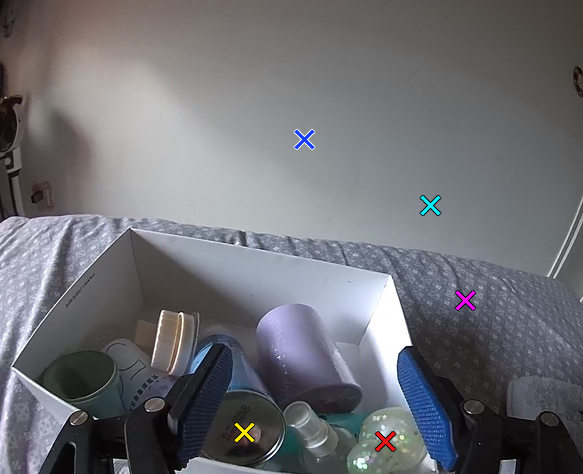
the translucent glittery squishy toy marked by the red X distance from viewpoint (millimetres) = 125
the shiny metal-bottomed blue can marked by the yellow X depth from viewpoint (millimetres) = 117
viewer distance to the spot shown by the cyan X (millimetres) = 1145
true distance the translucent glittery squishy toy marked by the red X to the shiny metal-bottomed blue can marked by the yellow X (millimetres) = 80
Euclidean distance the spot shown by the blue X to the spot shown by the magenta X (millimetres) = 802
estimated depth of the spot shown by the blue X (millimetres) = 1023
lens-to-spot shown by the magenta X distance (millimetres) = 428
